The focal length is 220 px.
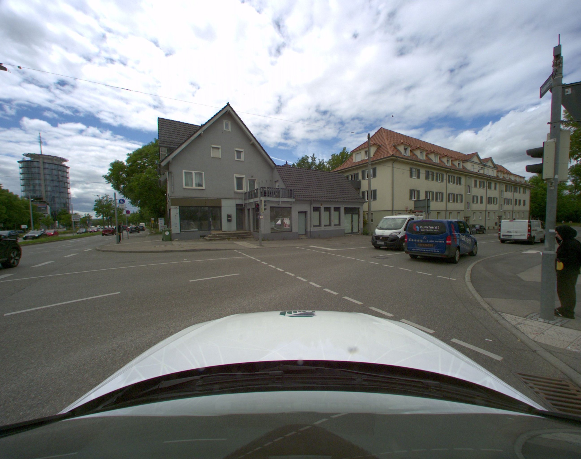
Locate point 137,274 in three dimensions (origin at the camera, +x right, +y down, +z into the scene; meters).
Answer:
(-4.96, 1.43, 6.87)

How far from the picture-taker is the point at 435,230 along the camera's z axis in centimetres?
880

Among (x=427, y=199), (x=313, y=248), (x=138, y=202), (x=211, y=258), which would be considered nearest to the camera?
(x=211, y=258)

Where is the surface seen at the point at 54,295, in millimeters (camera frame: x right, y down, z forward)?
(-5251, 1454, 4753)

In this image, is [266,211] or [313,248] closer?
[313,248]

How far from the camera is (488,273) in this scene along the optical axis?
22.8 ft

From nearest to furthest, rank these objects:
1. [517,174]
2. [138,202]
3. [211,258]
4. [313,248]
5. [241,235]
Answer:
1. [211,258]
2. [313,248]
3. [241,235]
4. [138,202]
5. [517,174]

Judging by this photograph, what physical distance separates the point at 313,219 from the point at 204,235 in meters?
9.90

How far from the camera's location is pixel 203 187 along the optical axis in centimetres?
1911

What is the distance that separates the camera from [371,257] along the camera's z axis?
10.4 meters

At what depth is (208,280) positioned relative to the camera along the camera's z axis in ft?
19.9

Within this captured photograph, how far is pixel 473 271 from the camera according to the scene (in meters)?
7.26

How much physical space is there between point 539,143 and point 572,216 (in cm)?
11206

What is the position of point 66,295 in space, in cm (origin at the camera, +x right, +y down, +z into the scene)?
(-503, 145, 478)

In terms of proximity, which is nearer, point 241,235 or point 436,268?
point 436,268

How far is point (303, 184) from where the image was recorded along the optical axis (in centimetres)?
2141

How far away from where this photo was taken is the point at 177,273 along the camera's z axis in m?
6.99

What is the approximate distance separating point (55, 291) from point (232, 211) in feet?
51.4

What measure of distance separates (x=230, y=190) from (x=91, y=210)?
67533mm

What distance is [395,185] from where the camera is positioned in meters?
26.5

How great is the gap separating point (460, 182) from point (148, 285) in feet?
145

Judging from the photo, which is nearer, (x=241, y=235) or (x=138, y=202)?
(x=241, y=235)

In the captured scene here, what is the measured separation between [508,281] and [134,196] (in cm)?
3754
